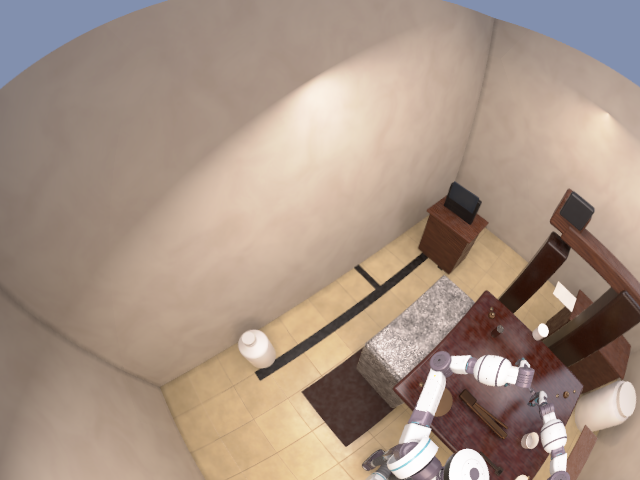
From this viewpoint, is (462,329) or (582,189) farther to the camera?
(582,189)

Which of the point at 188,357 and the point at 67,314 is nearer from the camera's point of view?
the point at 67,314

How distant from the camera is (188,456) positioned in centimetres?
156.0

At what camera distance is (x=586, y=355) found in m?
1.13

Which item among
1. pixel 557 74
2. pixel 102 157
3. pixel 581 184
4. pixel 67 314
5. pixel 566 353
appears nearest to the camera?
pixel 102 157

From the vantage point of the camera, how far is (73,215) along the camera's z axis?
834 millimetres

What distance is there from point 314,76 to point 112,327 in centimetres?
192.7

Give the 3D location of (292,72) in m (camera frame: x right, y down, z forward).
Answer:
(-0.133, -0.810, 1.119)

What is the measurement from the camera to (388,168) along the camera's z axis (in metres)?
2.12

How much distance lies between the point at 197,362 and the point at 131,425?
0.98 m

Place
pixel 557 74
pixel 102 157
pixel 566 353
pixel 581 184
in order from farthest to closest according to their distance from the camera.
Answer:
pixel 581 184 → pixel 557 74 → pixel 566 353 → pixel 102 157

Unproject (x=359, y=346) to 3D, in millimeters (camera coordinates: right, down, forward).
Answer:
(362, 976, 2309)

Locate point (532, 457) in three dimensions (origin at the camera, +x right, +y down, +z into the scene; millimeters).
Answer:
(1319, 1350, 883)

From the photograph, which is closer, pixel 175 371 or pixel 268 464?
pixel 268 464

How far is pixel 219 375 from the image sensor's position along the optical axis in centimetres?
214.3

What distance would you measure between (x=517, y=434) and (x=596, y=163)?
8.112 feet

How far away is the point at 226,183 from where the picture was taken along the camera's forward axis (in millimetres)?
1306

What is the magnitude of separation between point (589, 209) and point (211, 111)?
6.445 feet

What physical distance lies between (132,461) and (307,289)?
2090mm

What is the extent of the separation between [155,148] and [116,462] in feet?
5.55

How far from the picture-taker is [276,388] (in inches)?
81.70

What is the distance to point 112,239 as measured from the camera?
1040 mm

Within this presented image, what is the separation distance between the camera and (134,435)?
115.0cm
